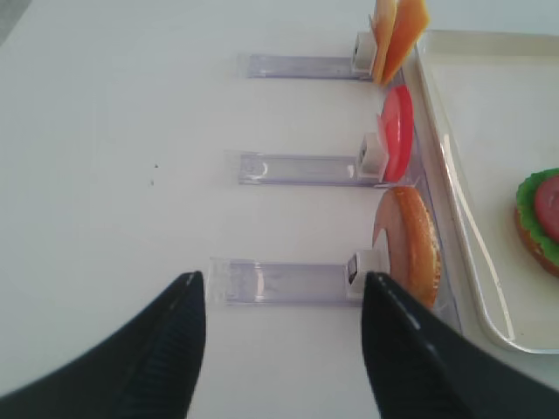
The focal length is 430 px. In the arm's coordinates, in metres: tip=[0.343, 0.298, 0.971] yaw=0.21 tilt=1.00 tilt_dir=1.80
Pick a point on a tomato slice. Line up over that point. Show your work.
Tomato slice: pixel (396, 117)
Going straight down, the gripper lands at: (286, 410)
Offset right in the picture ~ 0.090 m
Offset up in the picture ~ 0.196 m
Picture right, in the arm's axes = (cos(yaw), sin(yaw)) = (cos(0.21), sin(0.21)) = (0.978, 0.208)
Picture up, in the arm's axes = (-sin(yaw), cos(yaw)) = (-0.208, 0.978)
Move = offset right * picture right + offset up * picture up = 0.090 * (0.978, 0.208) + 0.196 * (-0.208, 0.978) = (0.047, 0.210) m
Target = tip + move = (0.343, 0.298) + (0.047, 0.210) = (0.390, 0.508) m
Length of the move = sqrt(0.047**2 + 0.210**2) = 0.215 m
Lined up before moving (within 0.02 m)? 0.215 >= 0.02, so no
